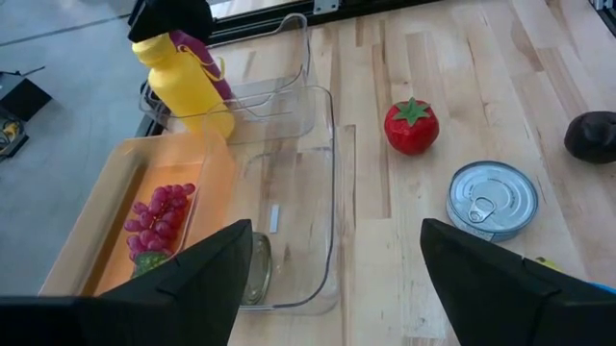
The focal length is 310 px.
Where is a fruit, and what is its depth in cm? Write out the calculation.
Pixel: (411, 123)
Edges: (399, 103), (423, 151)
Apparent span = √((423 − 399)² + (151 − 103)²) = 54 px
True span ≈ 6.7 cm
Depth = focal length × true span / apparent span = 310 × 6.7 / 54 = 38.5 cm
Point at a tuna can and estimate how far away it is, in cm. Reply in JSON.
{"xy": [493, 192], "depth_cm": 33.0}
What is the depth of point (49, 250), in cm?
169.0
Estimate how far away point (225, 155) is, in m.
0.452
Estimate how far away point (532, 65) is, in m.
0.441
